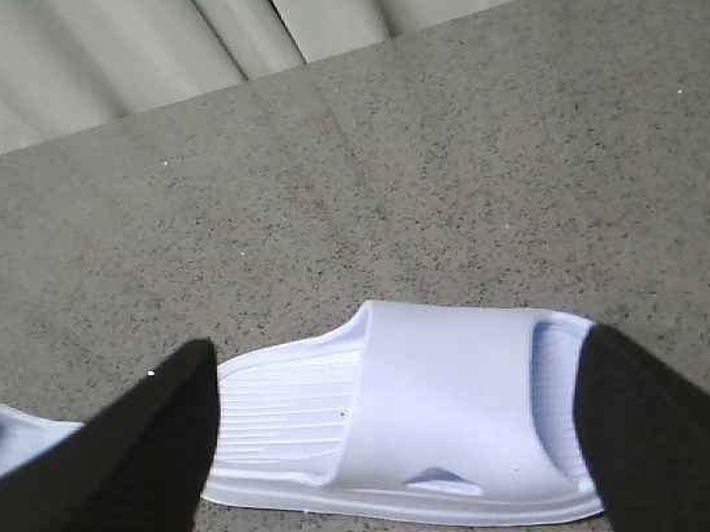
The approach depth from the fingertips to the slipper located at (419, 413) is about 120 millimetres.
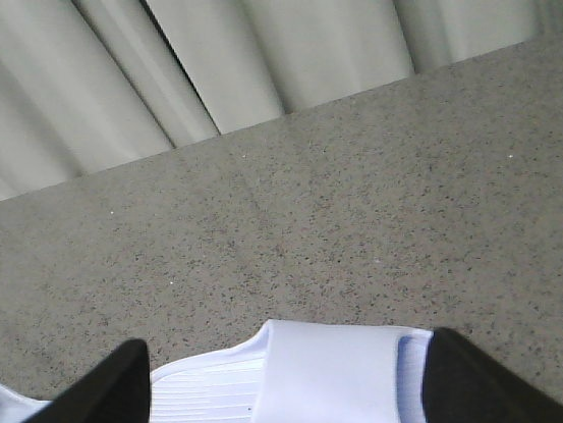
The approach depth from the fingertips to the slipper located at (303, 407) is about 119 millimetres.
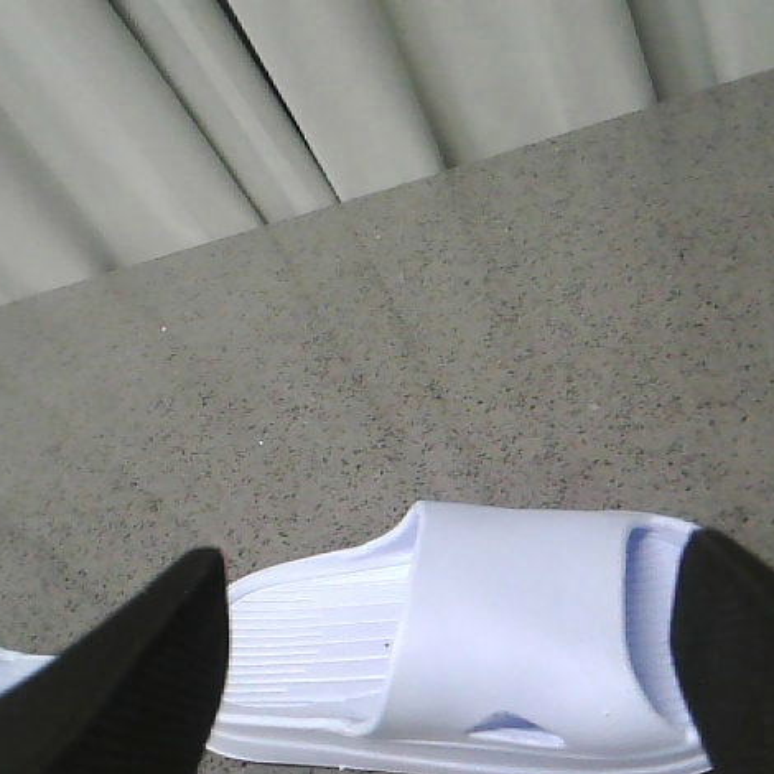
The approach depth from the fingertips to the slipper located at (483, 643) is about 120 millimetres.
